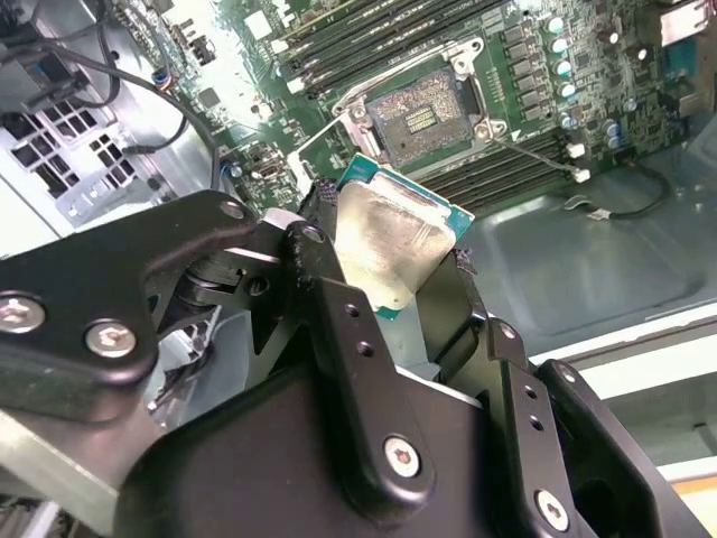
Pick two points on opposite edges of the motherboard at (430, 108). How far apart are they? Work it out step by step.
Actual span ≈ 31.9 cm
Opposite edges: (193, 108), (699, 108)
Apparent span = 699 − 193 = 506 px
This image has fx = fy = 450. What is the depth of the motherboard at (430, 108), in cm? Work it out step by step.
Depth = focal length × actual span / apparent span = 450 × 31.9 / 506 = 28.4 cm
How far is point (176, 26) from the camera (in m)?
0.27
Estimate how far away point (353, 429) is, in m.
0.06
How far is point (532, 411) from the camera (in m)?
0.09
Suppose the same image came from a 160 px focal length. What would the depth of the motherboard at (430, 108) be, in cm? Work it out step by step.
Depth = focal length × actual span / apparent span = 160 × 31.9 / 506 = 10.1 cm
